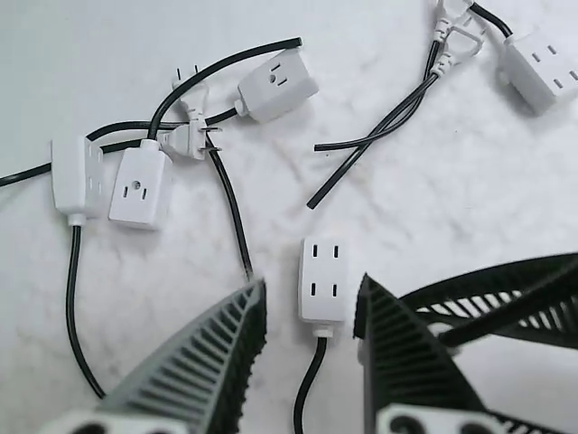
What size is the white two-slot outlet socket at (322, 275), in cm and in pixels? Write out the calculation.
True span ~ 4.8 cm
Endpoints: (320, 323), (325, 238)
Apparent span = sqrt((325 - 320)**2 + (323 - 238)**2) = 85 px
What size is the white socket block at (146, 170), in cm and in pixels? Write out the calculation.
True span ~ 5.6 cm
Endpoints: (135, 226), (152, 140)
Apparent span = sqrt((152 - 135)**2 + (226 - 140)**2) = 88 px
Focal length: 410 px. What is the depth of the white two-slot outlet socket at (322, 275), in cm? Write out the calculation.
Depth = focal length * true span / apparent span = 410 * 4.8 / 85 = 23.2 cm
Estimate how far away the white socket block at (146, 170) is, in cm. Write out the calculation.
Depth = focal length * true span / apparent span = 410 * 5.6 / 88 = 26.1 cm
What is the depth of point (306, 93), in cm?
26.5
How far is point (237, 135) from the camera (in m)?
0.280
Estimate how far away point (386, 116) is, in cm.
26.9
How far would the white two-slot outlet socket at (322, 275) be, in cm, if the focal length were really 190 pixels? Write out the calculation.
Depth = focal length * true span / apparent span = 190 * 4.8 / 85 = 10.7 cm
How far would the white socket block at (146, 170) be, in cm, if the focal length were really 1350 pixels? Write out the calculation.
Depth = focal length * true span / apparent span = 1350 * 5.6 / 88 = 85.9 cm
